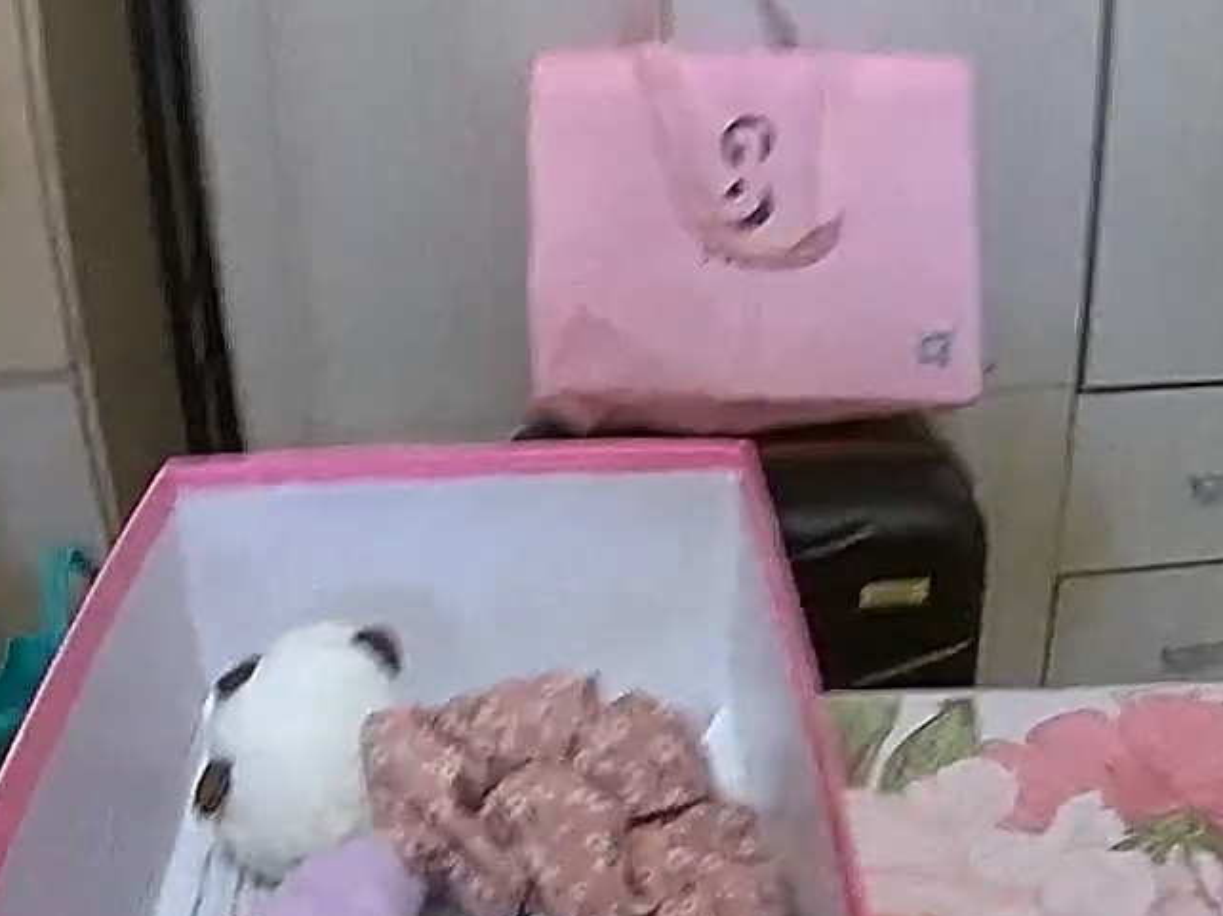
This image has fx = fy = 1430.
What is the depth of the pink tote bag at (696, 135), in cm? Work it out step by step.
Actual size ≈ 30.5 cm
Endpoints: (530, 135), (972, 135)
Size in pixels = 972 − 530 = 442 px
Distance from the camera = focal length × actual size / size in pixels = 1430 × 30.5 / 442 = 98.7 cm
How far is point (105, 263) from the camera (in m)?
1.150
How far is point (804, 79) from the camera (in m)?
0.934
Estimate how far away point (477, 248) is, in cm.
103.2
